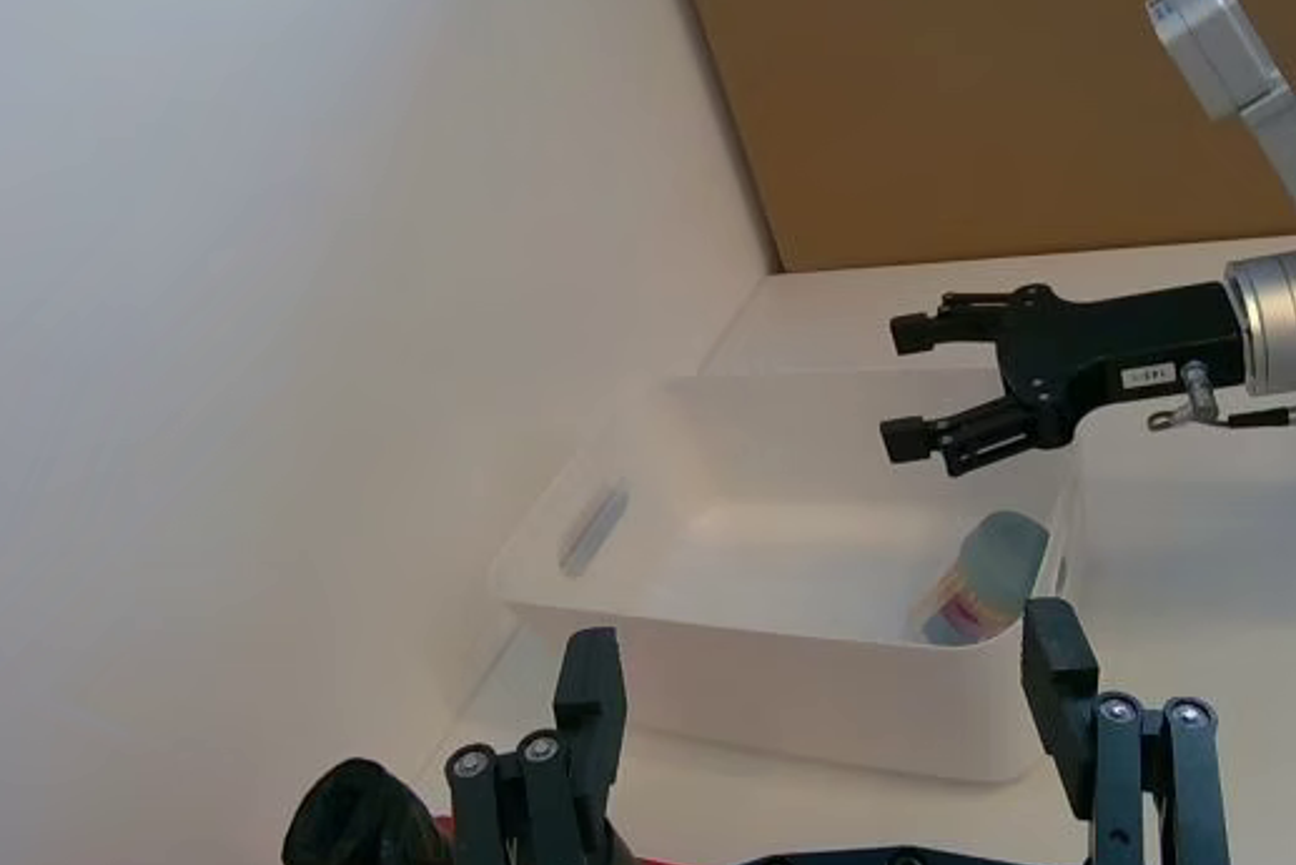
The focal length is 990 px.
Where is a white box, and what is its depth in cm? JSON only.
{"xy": [735, 525], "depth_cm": 68.1}
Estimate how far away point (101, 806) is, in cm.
42.8
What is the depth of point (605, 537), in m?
0.624
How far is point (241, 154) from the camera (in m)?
0.504
